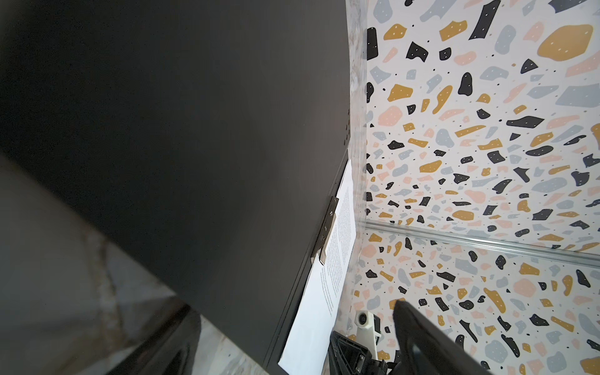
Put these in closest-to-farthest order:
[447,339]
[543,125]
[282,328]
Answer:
[447,339]
[282,328]
[543,125]

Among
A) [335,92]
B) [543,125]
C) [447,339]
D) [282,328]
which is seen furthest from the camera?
[543,125]

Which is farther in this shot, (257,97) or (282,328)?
(282,328)

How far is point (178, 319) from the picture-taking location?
0.261 feet

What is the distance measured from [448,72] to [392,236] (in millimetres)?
613

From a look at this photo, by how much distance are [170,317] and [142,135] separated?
65 millimetres

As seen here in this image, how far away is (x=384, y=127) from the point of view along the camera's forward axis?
58.8 centimetres

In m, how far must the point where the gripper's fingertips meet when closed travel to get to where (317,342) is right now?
0.273

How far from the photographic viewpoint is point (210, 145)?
0.270ft

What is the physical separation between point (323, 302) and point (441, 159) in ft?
1.755

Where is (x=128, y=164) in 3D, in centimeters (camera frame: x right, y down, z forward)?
(-4.9, -0.9, 6.1)

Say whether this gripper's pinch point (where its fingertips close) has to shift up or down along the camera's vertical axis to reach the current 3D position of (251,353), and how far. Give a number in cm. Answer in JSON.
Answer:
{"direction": "down", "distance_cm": 4.7}

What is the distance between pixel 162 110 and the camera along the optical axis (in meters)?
0.065

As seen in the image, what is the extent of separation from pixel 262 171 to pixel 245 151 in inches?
0.76

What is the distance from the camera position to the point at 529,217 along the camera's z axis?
0.647 meters

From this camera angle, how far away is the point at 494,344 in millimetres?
646

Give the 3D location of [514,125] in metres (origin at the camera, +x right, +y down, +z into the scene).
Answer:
(0.502, -0.155, 0.478)

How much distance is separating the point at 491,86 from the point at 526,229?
530 mm

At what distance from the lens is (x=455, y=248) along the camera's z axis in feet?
2.666

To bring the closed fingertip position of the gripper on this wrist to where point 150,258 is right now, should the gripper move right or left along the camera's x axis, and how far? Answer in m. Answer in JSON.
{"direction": "left", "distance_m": 0.049}

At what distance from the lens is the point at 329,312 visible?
0.371 m

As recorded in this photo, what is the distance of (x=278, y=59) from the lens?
0.381 ft

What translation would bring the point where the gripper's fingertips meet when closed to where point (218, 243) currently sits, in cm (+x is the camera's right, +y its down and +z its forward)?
(-3.5, -3.0, 0.5)

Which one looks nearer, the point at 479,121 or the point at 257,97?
the point at 257,97

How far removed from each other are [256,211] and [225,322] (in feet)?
0.189

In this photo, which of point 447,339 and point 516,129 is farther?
point 516,129

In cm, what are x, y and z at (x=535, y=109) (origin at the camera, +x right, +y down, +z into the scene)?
(51.2, -17.5, 44.5)
